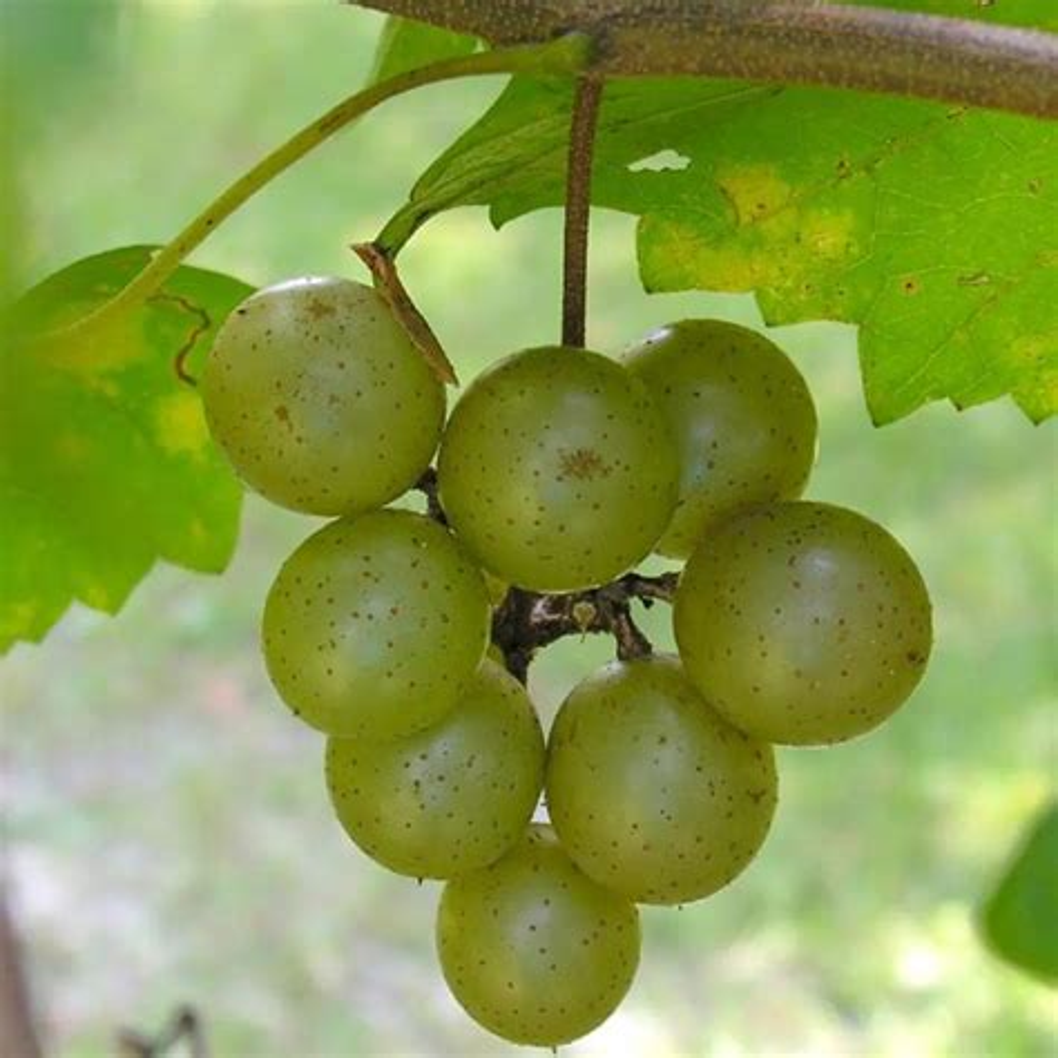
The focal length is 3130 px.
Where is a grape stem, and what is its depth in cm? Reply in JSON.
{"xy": [579, 208], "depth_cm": 30.6}
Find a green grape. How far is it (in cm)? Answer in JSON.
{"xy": [802, 623], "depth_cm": 30.5}
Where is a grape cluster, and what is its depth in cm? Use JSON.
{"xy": [545, 534], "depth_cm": 29.9}
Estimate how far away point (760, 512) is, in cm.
31.4
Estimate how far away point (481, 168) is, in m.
0.325
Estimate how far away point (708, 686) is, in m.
0.311
